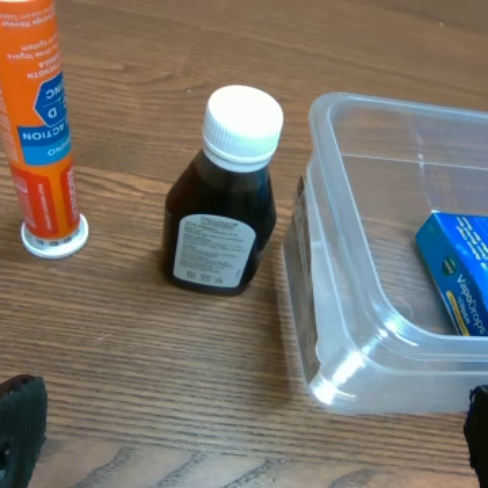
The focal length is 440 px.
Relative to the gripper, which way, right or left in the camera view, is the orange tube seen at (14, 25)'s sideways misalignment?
left
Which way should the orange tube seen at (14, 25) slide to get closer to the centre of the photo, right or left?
right
